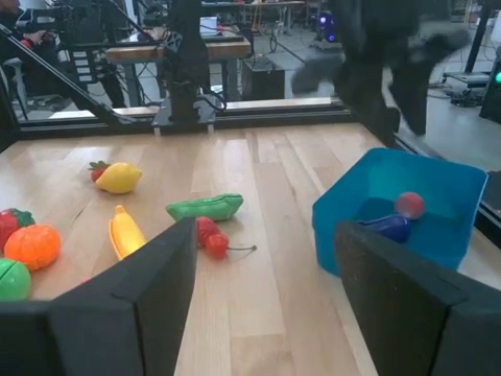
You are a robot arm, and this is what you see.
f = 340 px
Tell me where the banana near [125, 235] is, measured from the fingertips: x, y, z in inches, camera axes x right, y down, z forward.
(-4.8, 1.2, 9.6)

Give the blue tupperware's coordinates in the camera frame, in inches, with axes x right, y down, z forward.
(7.9, -0.7, 17.1)

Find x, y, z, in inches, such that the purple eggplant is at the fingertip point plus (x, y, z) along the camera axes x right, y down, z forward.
(6.0, 0.8, 9.5)

